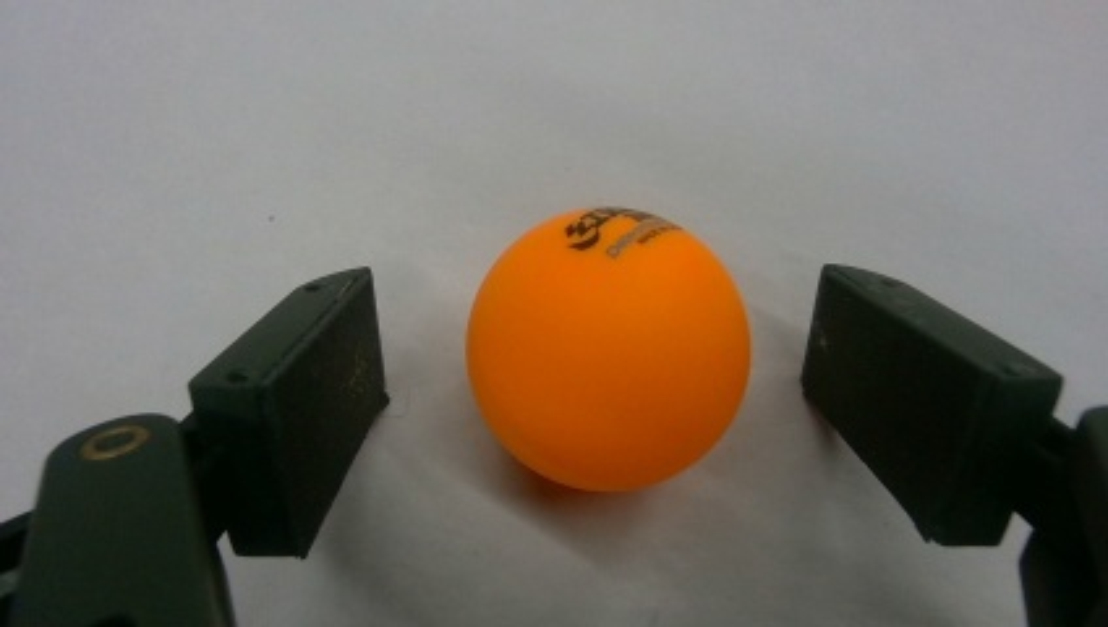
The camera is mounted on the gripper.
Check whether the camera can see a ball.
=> Yes
